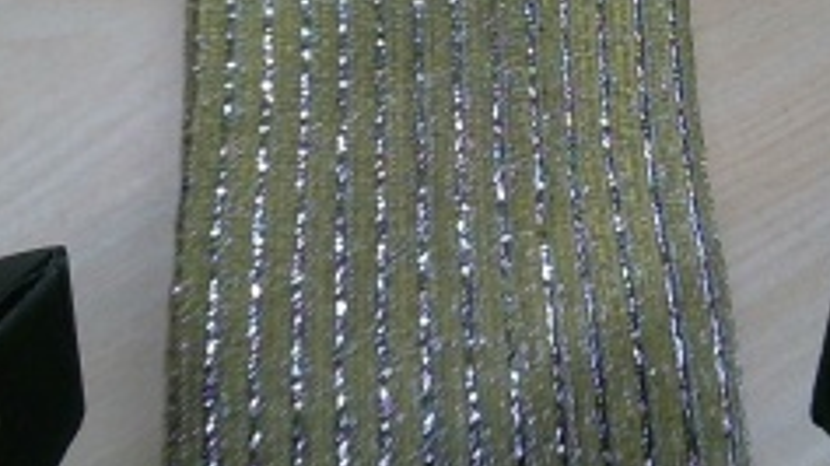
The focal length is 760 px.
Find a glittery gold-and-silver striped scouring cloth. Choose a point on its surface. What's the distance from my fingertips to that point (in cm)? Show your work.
Where the fingertips would meet: pixel (446, 285), depth ~ 11.4 cm
Glittery gold-and-silver striped scouring cloth: pixel (457, 415), depth ~ 12.4 cm
Forward = object depth - fingertip depth = 12.4 - 11.4 = 1.0 cm
Right of the fingertips ~ 0.3 cm
Down from the fingertips ~ 2.2 cm
Distance = sqrt(forward**2 + right**2 + down**2) = sqrt(1.0**2 + 0.3**2 + 2.2**2) = 2.4 cm
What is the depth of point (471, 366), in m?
0.127
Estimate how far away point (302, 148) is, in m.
0.135
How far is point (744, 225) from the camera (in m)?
0.138
